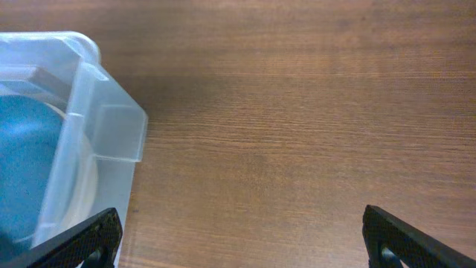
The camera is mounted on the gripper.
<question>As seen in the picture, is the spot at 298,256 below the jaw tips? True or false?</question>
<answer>True.</answer>
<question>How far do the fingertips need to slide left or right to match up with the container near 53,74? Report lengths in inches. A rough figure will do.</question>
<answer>Estimate: 8 inches to the left.</answer>
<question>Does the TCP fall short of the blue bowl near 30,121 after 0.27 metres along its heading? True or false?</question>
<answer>False</answer>
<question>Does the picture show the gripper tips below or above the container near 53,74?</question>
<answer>In the picture, the gripper tips are below the container near 53,74.</answer>
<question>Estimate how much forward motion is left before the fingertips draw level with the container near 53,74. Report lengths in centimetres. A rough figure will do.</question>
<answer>About 20 centimetres, forward only.</answer>
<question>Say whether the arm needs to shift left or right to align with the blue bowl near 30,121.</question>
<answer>Left!</answer>
